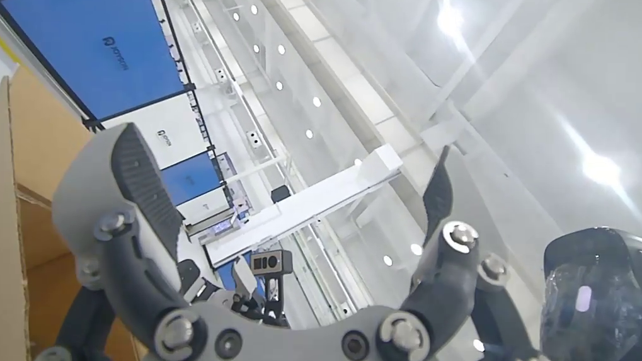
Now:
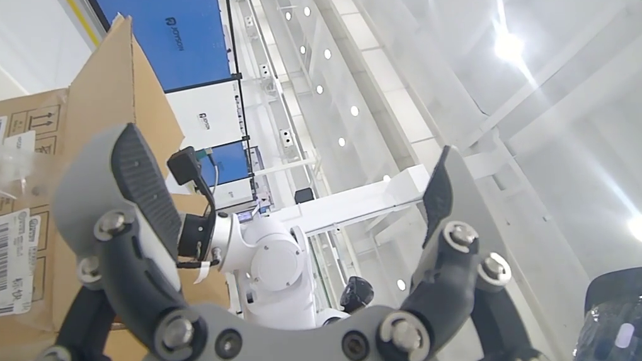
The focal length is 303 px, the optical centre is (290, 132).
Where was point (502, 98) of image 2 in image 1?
[451, 69]
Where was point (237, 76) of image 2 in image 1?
[190, 86]
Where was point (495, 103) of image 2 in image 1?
[445, 75]
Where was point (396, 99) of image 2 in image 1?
[354, 85]
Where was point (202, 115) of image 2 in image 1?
[161, 132]
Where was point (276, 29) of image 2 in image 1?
[226, 32]
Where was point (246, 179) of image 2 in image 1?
[219, 188]
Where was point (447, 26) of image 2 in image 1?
[390, 8]
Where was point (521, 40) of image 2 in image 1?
[460, 11]
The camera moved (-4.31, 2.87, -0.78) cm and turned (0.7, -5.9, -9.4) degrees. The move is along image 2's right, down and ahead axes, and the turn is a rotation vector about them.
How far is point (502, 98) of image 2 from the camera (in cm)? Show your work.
Match in image 1: (451, 69)
Lens distortion: small
With the camera's turn undone = (451, 69) rotated by (-0.7, 5.9, 9.4) degrees = (502, 100)
Parallax in y = 100 - 98 = 2 px, too small to triangulate
Estimated depth ~ 393.4 cm
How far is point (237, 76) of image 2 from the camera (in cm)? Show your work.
Match in image 1: (190, 86)
Lens distortion: small
With the camera's turn undone = (190, 86) rotated by (-0.7, 5.9, 9.4) degrees = (232, 78)
Parallax in x = 232 - 237 = -5 px, too small to triangulate
Estimated depth ~ 332.1 cm
